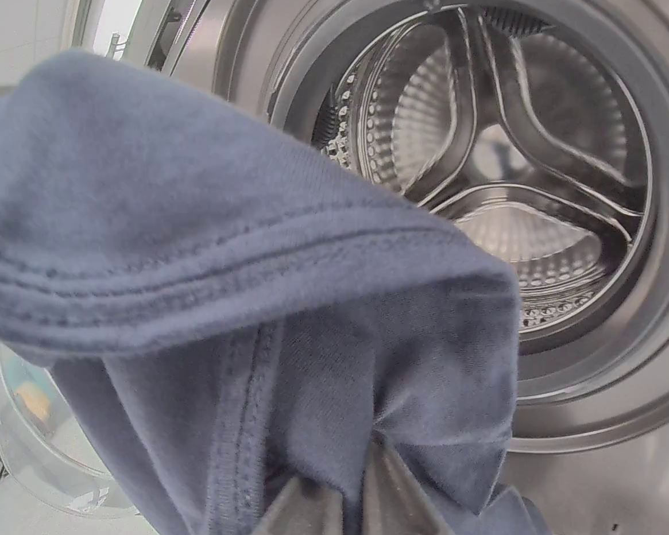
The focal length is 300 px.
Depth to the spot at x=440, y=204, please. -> 47.7 cm
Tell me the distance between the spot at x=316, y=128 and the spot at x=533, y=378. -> 28.5 cm
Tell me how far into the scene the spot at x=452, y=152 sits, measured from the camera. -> 41.6 cm
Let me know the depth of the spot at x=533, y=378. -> 19.3 cm
